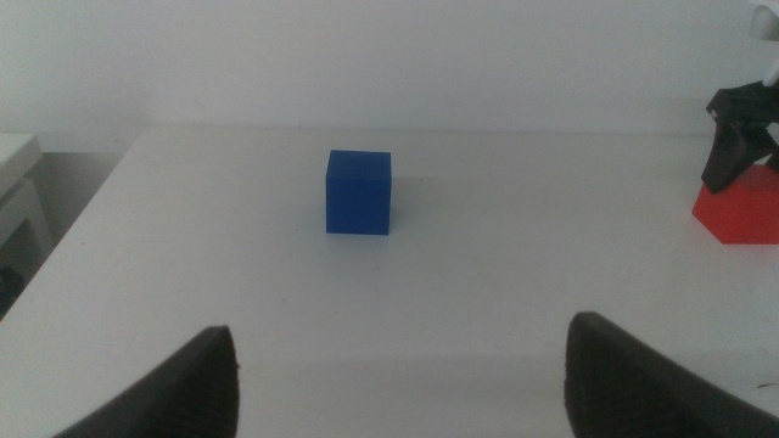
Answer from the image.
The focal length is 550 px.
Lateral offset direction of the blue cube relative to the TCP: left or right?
left
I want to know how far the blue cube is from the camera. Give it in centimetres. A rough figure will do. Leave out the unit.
41
